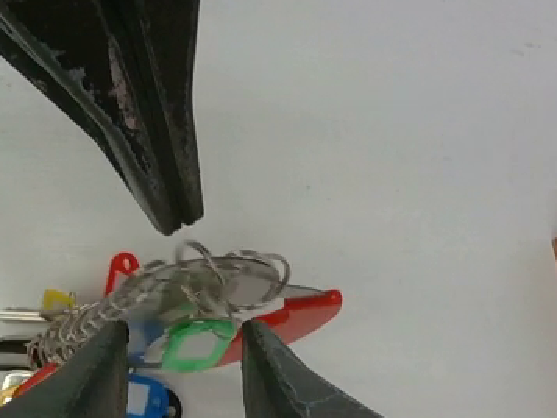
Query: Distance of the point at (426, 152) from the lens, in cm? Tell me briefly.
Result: Roughly 40.4 cm from the viewpoint.
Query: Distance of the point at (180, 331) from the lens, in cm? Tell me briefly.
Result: Roughly 18.0 cm from the viewpoint.
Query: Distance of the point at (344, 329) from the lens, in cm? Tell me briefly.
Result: Roughly 33.9 cm from the viewpoint.
